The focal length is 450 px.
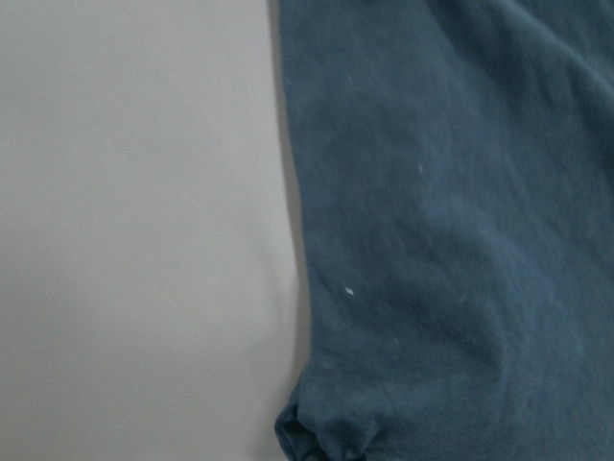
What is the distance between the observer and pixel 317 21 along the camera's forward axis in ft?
0.636

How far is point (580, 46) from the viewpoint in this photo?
0.675 feet

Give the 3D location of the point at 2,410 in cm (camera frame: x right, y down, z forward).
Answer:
(-10.8, 6.3, 15.7)

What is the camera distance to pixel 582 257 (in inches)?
7.87

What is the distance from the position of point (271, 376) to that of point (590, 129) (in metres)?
0.177

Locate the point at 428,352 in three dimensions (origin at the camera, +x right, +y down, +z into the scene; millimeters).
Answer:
(49, 48, 180)

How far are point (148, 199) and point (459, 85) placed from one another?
141 mm

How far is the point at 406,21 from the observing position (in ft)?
0.644

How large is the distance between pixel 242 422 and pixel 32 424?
0.245 ft

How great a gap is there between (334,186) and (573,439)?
147mm

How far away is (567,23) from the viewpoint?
0.677ft

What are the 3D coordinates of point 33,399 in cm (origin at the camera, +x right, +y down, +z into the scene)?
(-9.9, 6.0, 16.0)

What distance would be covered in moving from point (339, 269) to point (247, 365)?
0.172 feet

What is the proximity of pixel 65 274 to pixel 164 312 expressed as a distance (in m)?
0.039

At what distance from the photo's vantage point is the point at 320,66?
0.191 m

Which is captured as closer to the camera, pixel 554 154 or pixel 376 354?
pixel 376 354

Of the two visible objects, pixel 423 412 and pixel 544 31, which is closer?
pixel 423 412

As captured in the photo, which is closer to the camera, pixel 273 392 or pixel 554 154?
pixel 273 392

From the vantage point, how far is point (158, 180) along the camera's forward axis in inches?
6.93

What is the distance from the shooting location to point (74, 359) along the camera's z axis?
6.44 inches

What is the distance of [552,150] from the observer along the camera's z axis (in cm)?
20.1
